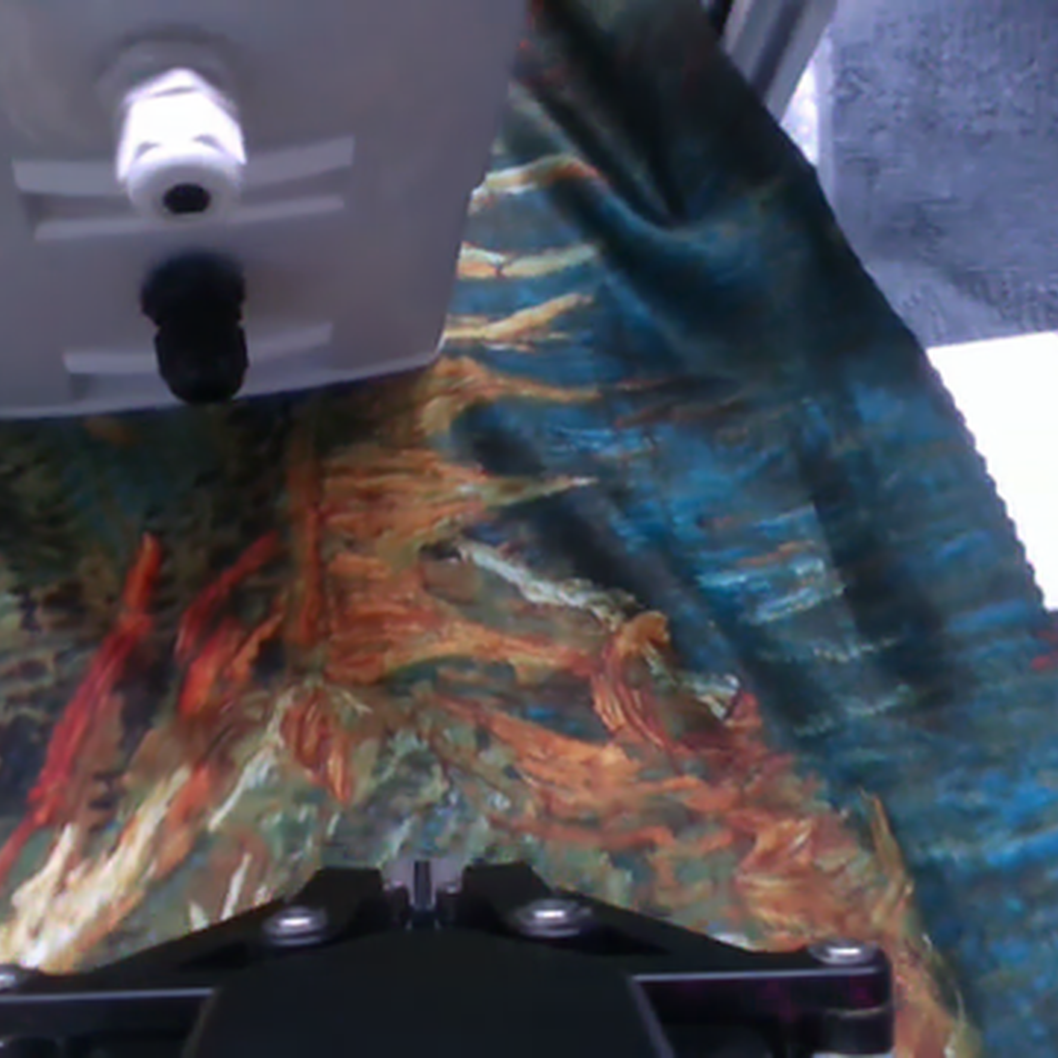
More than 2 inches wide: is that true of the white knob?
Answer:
No.
